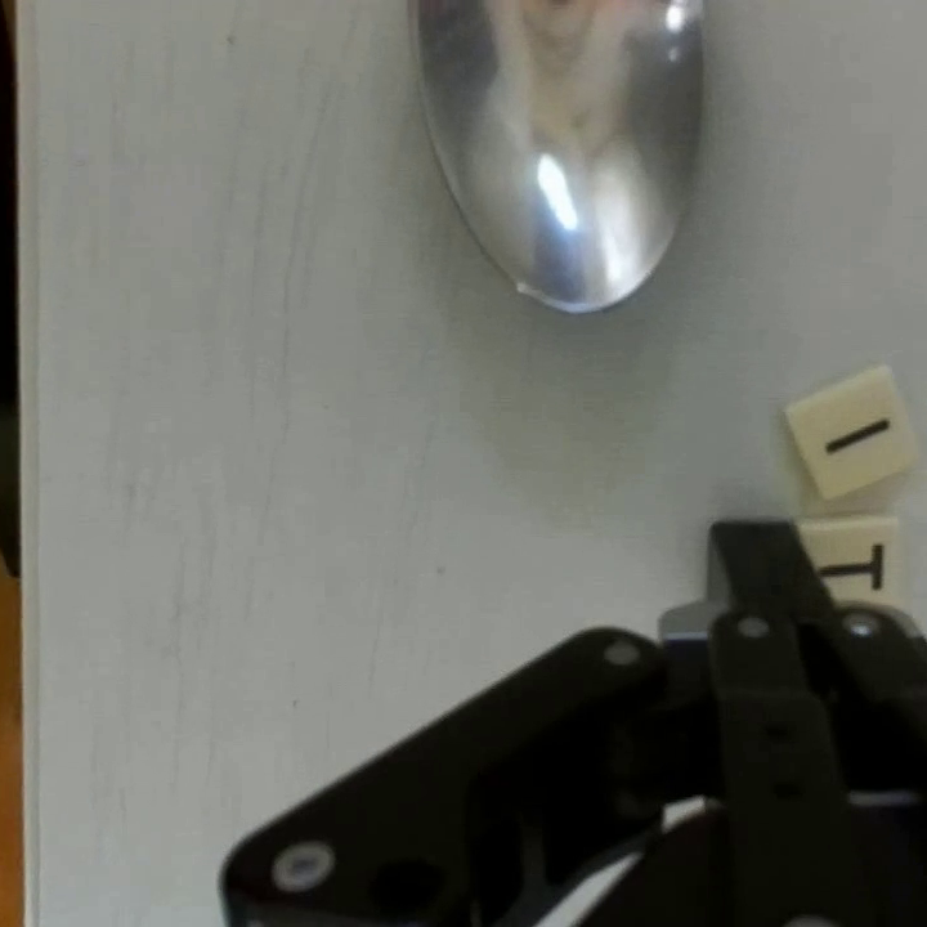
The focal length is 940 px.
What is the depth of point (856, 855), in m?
0.078
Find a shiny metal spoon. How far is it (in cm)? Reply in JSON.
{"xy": [563, 79], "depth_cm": 12.1}
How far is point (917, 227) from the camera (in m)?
0.150
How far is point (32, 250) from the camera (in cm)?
14.9
